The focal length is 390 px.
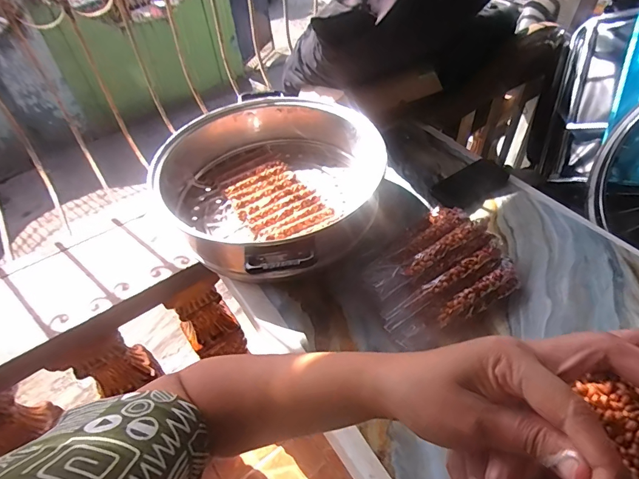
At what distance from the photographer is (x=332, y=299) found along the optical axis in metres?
0.617

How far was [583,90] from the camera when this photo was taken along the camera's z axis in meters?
0.964

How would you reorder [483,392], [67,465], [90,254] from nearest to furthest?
1. [483,392]
2. [67,465]
3. [90,254]

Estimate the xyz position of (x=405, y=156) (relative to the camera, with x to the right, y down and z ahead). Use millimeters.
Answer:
(190, -182, 847)

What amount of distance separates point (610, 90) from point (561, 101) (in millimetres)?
108

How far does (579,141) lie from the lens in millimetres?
954

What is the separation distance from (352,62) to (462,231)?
421 millimetres

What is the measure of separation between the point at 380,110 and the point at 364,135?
0.782 ft

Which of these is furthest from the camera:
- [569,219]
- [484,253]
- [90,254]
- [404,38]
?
[90,254]

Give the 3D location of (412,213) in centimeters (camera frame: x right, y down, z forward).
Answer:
(18.1, -5.0, 74.8)

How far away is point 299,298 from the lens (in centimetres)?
62.6

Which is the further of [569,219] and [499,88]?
[499,88]

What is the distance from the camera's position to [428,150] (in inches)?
33.52

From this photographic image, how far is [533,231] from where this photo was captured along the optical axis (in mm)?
691

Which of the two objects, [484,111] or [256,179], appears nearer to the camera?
[256,179]

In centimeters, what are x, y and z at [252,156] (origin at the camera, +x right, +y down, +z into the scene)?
(-14.7, -18.4, 87.2)

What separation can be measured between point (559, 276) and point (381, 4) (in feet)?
1.853

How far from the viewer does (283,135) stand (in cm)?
86.4

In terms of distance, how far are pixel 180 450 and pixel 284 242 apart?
32.4 cm

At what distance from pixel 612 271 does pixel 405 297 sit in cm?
35.9

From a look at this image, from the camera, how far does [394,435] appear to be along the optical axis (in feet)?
1.578

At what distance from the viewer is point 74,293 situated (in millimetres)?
848

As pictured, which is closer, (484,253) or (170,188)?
(484,253)
